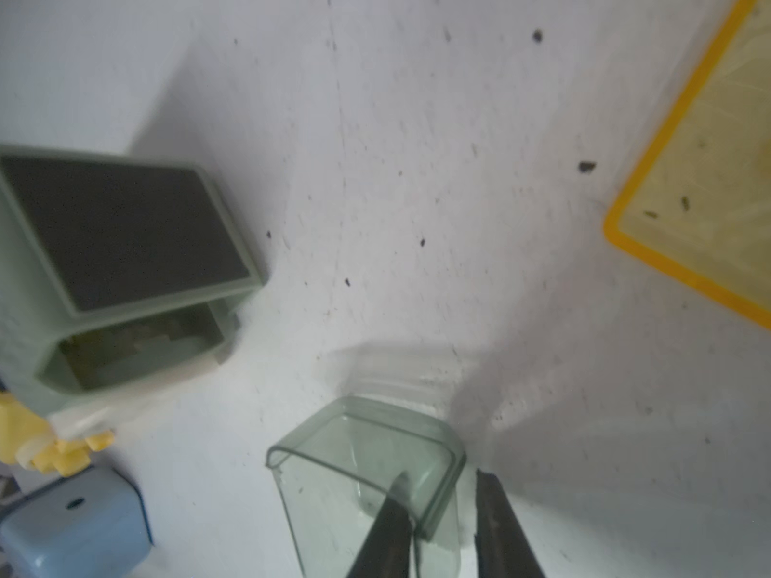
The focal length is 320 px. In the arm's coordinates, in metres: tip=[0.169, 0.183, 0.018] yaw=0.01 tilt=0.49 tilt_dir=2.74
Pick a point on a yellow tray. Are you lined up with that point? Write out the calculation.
Yellow tray: pixel (752, 165)
Spot straight below the gripper: (437, 484)
Error right in the image ≈ 0.056 m
Error up in the image ≈ 0.080 m
Image right, in the arm's axes = (cos(yaw), sin(yaw)) = (cos(0.01), sin(0.01)) = (1.000, 0.010)
Image up, in the arm's axes = (-sin(yaw), cos(yaw)) = (-0.010, 1.000)
Move = error right × image right + error up × image up = 0.056 × (1.000, 0.010) + 0.080 × (-0.010, 1.000) = (0.055, 0.081) m
New position = tip + move = (0.169, 0.183) + (0.055, 0.081) = (0.224, 0.264) m
Length of the move = √(0.055² + 0.081²) = 0.098 m
Lined up (within 0.02 m)? 0.098 ≥ 0.02, so no
